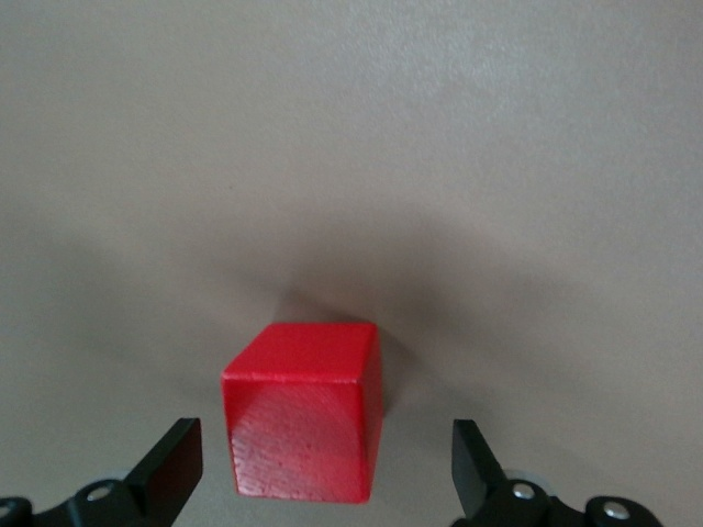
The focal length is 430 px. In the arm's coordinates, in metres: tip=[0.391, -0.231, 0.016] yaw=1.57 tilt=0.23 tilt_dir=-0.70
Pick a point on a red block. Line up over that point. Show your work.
Red block: at (304, 422)
Spot straight below the gripper: (328, 428)
Offset right in the picture ~ -0.001 m
Offset up in the picture ~ 0.020 m
Picture right, in the arm's axes = (cos(yaw), sin(yaw)) = (cos(1.57), sin(1.57)) = (0.001, 1.000)
Picture up, in the arm's axes = (-sin(yaw), cos(yaw)) = (-1.000, 0.001)
Move = offset right * picture right + offset up * picture up = -0.001 * (0.001, 1.000) + 0.020 * (-1.000, 0.001) = (-0.020, -0.001) m
New position = tip + move = (0.391, -0.231) + (-0.020, -0.001) = (0.371, -0.232) m
Length of the move = sqrt((-0.020)**2 + (-0.001)**2) = 0.02002 m
Lined up to begin with (within 0.02 m)? 0.02002 >= 0.02, so no
